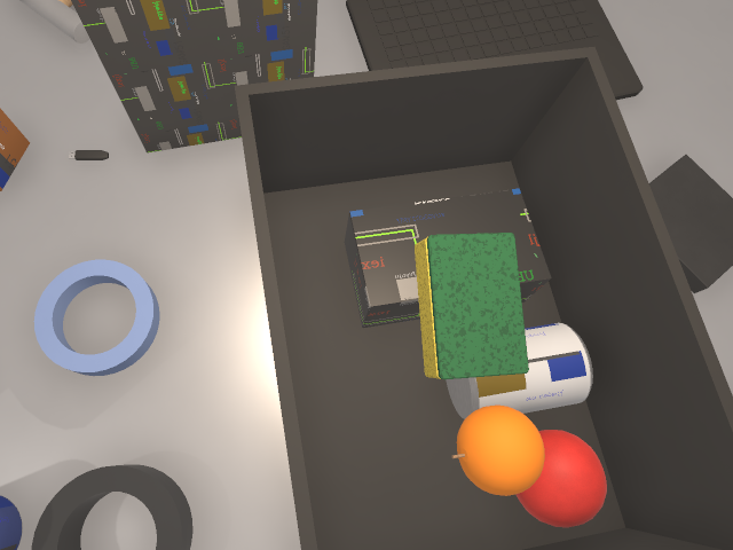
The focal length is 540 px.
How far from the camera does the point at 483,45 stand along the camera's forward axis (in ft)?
2.14

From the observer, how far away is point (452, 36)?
0.65m

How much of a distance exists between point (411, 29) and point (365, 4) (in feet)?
0.21

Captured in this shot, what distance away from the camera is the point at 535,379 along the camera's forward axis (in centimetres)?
46.6

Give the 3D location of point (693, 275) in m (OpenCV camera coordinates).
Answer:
(0.335, 0.001, 0.580)

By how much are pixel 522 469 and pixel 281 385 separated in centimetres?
19.5

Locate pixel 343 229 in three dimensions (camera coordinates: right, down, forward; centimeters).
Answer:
(-2.5, -4.7, 56.5)

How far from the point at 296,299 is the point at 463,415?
192 mm

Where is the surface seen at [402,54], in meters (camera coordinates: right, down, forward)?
(0.041, -0.258, 0.635)

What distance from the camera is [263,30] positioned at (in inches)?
17.70

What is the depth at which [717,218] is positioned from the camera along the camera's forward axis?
602 millimetres

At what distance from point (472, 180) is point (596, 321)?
7.81 inches

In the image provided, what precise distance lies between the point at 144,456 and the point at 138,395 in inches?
2.17

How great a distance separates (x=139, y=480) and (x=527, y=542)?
0.34 m

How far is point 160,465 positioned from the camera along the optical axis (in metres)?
0.47

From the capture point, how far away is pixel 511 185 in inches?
23.90

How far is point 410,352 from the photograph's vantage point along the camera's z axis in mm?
533

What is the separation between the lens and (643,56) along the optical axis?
27.20 inches
